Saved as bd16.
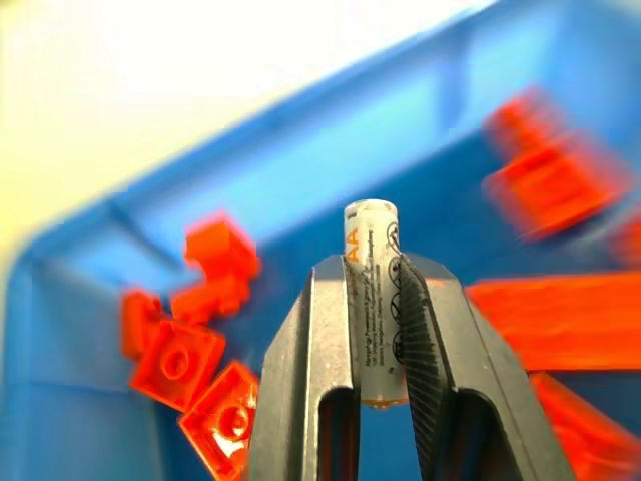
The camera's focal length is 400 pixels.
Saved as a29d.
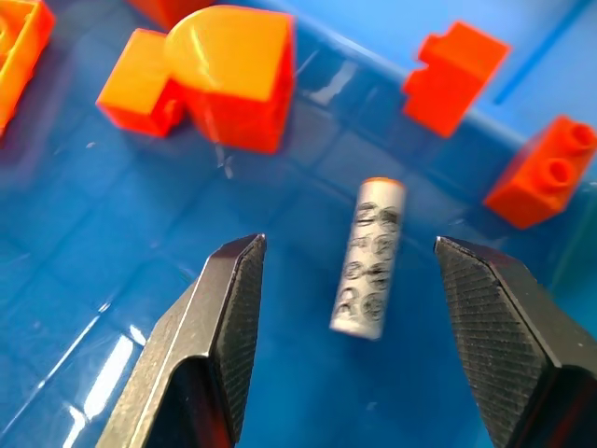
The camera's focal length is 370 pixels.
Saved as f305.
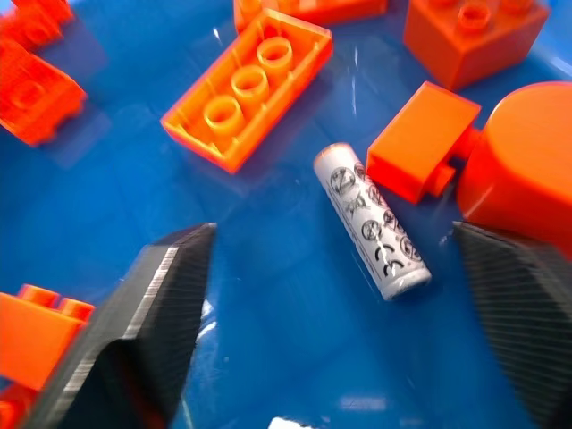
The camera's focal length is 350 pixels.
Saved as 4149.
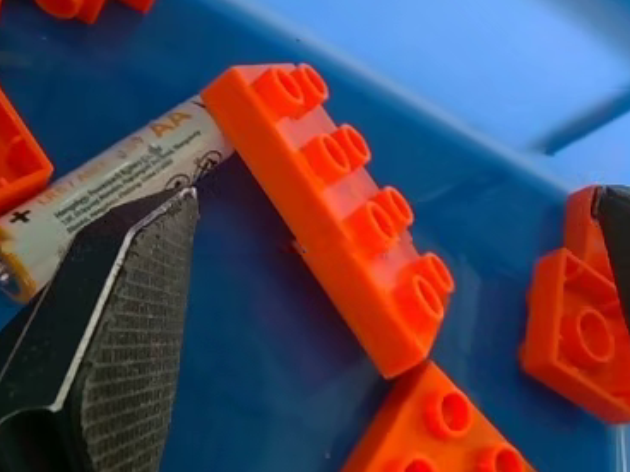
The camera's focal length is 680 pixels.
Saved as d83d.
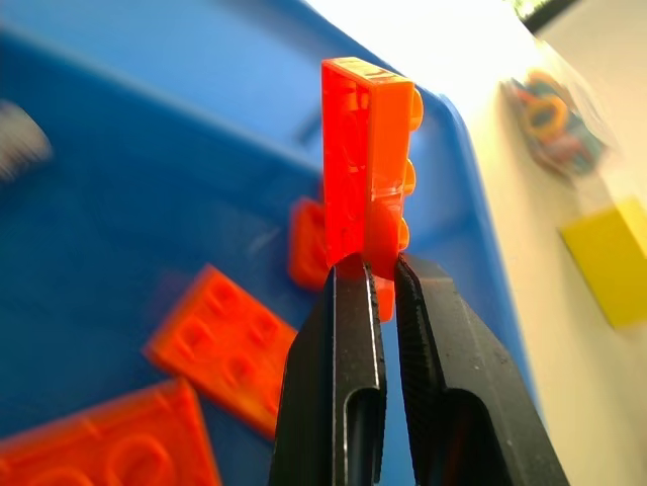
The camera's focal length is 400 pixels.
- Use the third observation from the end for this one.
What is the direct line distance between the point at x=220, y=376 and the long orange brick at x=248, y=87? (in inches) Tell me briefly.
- Roughly 4.0 inches in a straight line.
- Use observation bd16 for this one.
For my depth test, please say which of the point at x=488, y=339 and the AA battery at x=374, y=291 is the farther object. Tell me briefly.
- The AA battery at x=374, y=291.
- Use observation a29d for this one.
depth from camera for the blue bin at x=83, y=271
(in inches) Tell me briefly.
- That's 5.4 inches.
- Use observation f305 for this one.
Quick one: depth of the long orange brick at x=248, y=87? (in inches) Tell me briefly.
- It's roughly 5.3 inches from the lens.
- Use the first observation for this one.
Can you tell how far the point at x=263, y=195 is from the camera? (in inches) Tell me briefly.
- It's about 6.6 inches away.
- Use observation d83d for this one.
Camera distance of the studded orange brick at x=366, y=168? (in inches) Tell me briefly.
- 3.6 inches.
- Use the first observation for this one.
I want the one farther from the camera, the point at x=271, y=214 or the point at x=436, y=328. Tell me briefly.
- Looks like the point at x=271, y=214.
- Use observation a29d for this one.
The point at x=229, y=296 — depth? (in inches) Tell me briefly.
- Around 2.7 inches.
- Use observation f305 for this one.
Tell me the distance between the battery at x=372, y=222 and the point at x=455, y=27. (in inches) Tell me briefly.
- I'd say 2.9 inches.
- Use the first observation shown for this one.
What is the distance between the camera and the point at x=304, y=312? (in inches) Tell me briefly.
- About 2.9 inches.
